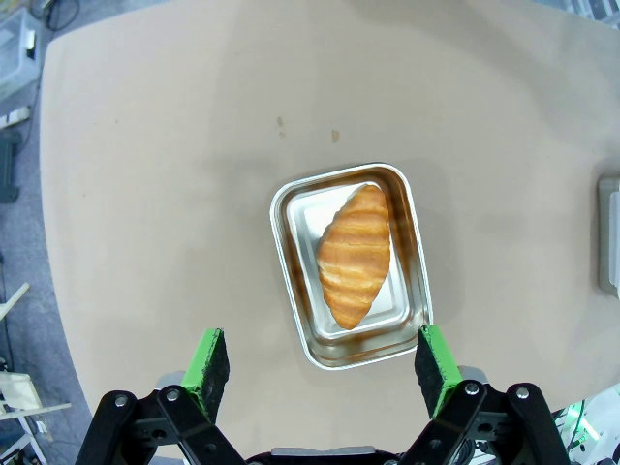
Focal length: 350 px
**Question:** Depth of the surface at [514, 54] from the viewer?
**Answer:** I'd estimate 33.0 cm.

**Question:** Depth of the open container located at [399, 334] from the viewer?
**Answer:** I'd estimate 37.5 cm.

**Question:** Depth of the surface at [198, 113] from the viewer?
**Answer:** I'd estimate 34.3 cm.

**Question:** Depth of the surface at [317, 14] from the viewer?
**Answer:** I'd estimate 32.8 cm.

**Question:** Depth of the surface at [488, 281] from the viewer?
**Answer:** I'd estimate 36.7 cm.

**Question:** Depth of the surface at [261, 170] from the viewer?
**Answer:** I'd estimate 35.1 cm.

